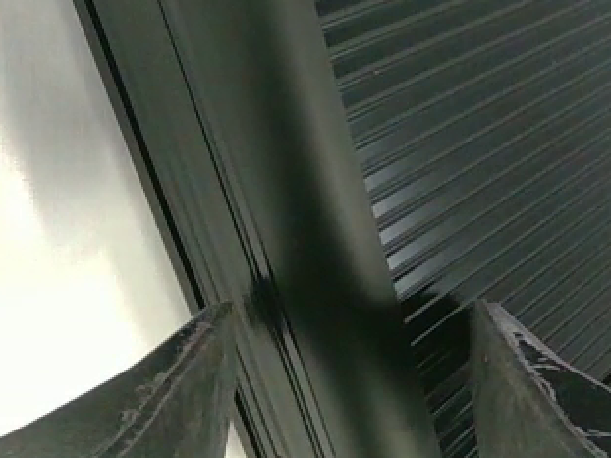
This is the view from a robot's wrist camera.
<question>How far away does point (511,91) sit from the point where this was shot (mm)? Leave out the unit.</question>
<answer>149</answer>
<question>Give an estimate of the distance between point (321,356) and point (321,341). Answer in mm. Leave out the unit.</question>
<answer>3</answer>
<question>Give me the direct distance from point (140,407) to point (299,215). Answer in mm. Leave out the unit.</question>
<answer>40</answer>
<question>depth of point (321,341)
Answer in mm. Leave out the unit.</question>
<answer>129</answer>
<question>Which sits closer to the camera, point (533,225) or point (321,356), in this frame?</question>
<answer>point (321,356)</answer>
